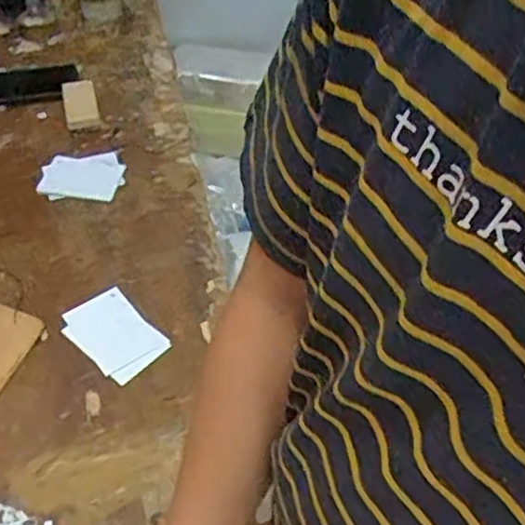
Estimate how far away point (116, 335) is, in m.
0.75
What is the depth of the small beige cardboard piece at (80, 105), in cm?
99.9
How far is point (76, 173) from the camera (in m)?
0.92
